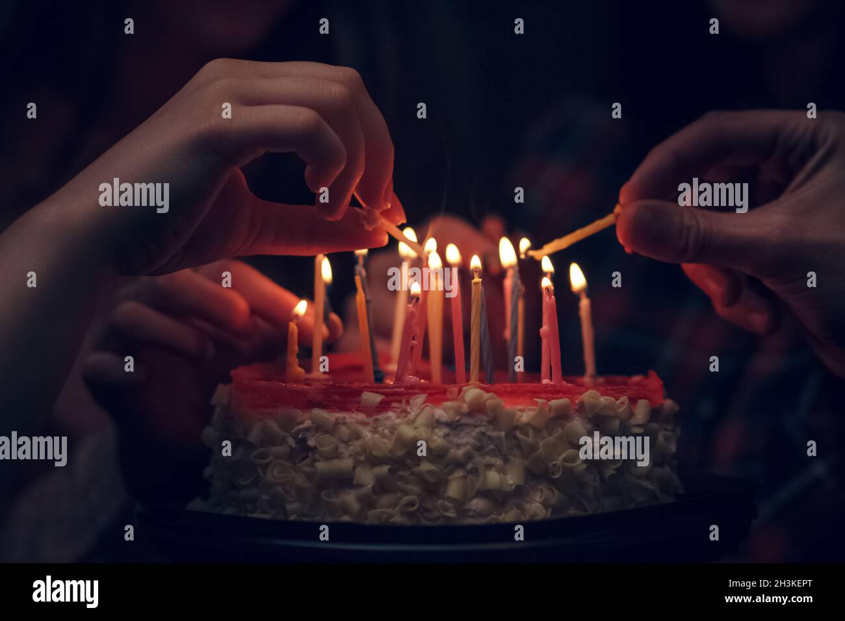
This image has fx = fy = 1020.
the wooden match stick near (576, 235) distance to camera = 18.5in
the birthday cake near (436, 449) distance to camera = 15.5in
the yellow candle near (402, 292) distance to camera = 21.3in
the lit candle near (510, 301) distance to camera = 17.8in
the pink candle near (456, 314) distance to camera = 17.1in
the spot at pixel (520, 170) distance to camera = 23.0in
